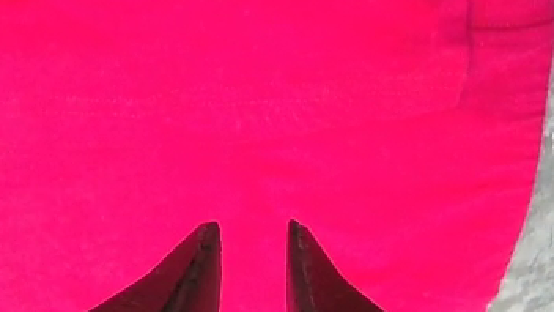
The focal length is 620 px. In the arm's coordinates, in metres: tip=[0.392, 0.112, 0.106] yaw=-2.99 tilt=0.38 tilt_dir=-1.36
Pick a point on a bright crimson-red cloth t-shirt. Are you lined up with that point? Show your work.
Bright crimson-red cloth t-shirt: pixel (74, 27)
Going straight down, the gripper lands at: (267, 98)
Error right in the image ≈ -0.067 m
Error up in the image ≈ 0.027 m
Image right, in the arm's axes = (cos(yaw), sin(yaw)) = (cos(-2.99), sin(-2.99)) = (-0.989, -0.151)
Image up, in the arm's axes = (-sin(yaw), cos(yaw)) = (0.151, -0.989)
Move = error right × image right + error up × image up = -0.067 × (-0.989, -0.151) + 0.027 × (0.151, -0.989) = (0.070, -0.017) m
Target = tip + move = (0.392, 0.112) + (0.070, -0.017) = (0.462, 0.095) m
Length of the move = √(0.070² + (-0.017)²) = 0.072 m
Lined up (within 0.02 m)? 0.072 ≥ 0.02, so no
